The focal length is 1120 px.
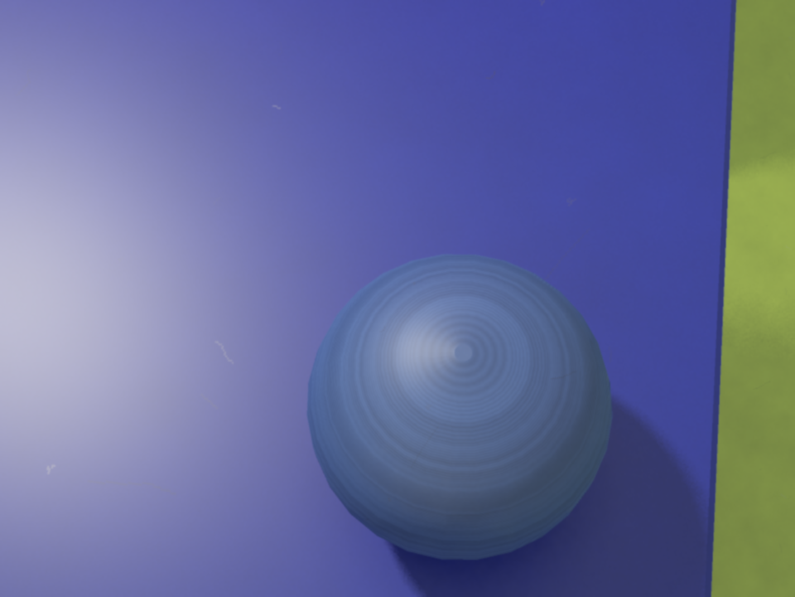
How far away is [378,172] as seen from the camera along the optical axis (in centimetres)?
30.9

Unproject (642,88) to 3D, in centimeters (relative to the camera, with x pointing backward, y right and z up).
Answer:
(-31.8, 6.9, 6.0)

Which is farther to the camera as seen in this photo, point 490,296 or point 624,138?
point 624,138

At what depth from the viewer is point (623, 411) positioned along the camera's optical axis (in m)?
0.281

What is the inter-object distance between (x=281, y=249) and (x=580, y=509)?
10.3 cm

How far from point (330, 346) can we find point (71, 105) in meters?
0.133

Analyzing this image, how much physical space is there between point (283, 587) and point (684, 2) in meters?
0.201

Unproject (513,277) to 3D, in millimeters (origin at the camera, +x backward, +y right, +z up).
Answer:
(-233, 24, 4)

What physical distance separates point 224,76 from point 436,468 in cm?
15.4

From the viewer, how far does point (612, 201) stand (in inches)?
11.97

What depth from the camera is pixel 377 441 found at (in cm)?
22.0

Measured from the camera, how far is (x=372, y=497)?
0.226 m

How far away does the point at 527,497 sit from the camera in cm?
22.1

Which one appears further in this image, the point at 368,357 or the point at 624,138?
the point at 624,138

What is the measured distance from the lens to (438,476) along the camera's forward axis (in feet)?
0.711

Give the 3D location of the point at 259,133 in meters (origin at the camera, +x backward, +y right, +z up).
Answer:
(-0.315, -0.039, 0.046)

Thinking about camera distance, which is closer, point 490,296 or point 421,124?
point 490,296

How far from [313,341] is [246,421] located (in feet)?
0.088

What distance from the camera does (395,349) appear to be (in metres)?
0.221

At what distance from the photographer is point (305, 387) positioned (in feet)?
0.936

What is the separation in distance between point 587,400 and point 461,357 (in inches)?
1.14
